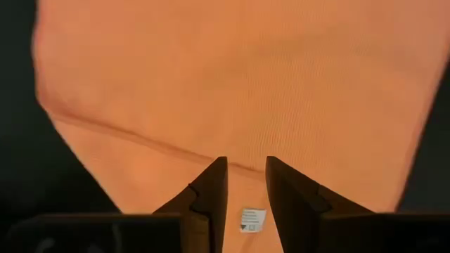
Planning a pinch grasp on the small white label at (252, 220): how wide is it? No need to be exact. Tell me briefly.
Close to 20 millimetres.

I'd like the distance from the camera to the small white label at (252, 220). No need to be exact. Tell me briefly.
Maybe 197 millimetres.

